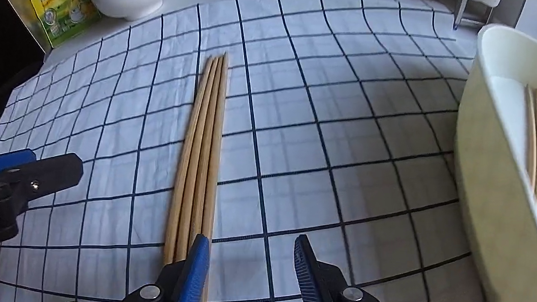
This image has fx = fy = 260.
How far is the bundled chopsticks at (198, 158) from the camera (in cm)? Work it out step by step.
True size ≈ 2.8 cm
Endpoints: (180, 156), (219, 162)
Size in the image = √((219 - 180)² + (162 - 156)²) = 39 px
Distance from the camera = focal length · true size / size in the image = 260 · 2.8 / 39 = 18.7 cm
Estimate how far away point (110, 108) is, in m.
0.229
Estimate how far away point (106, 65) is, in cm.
26.6
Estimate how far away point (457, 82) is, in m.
0.186
